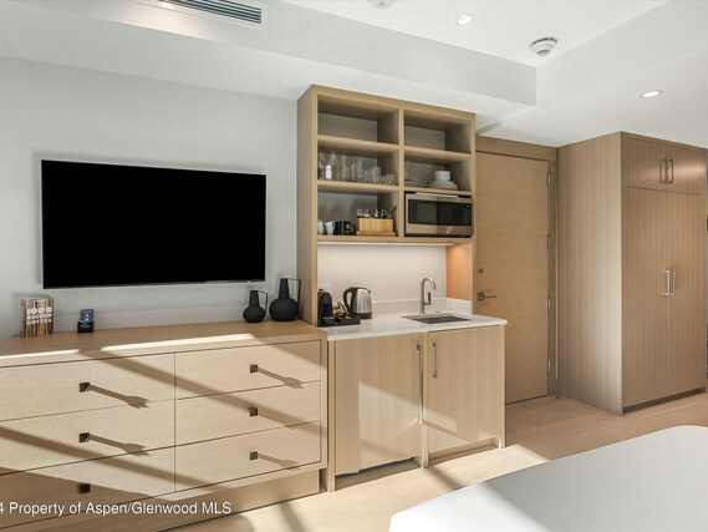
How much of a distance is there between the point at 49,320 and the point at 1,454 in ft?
2.29

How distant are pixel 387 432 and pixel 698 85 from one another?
2.70 m

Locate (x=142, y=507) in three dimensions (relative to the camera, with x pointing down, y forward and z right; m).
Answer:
(1.13, 2.03, -0.99)

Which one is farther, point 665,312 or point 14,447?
point 665,312

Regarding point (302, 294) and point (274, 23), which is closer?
point (274, 23)

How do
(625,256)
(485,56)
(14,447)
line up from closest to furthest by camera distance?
(14,447), (485,56), (625,256)

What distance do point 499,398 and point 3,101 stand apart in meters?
3.35

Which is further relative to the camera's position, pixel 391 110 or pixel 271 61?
pixel 391 110

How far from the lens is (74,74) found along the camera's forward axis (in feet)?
7.79

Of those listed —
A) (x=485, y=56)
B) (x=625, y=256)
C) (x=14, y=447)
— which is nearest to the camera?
(x=14, y=447)

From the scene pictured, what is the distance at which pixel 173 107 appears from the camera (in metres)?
2.59

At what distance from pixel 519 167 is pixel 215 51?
8.76 ft

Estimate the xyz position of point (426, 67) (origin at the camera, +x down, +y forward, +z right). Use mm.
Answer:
(-1189, 2606, 434)

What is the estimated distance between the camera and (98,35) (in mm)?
2038

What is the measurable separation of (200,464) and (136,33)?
206 cm

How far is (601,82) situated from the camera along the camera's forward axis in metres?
2.56

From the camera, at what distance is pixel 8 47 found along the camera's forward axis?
7.08 feet

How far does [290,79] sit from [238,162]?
23.8 inches

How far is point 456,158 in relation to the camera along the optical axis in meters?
3.15

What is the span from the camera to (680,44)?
2.17 metres

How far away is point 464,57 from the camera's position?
8.98ft

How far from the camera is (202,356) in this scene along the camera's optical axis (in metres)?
2.11

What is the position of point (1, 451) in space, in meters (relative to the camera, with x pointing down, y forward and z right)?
(0.76, 1.79, -1.44)
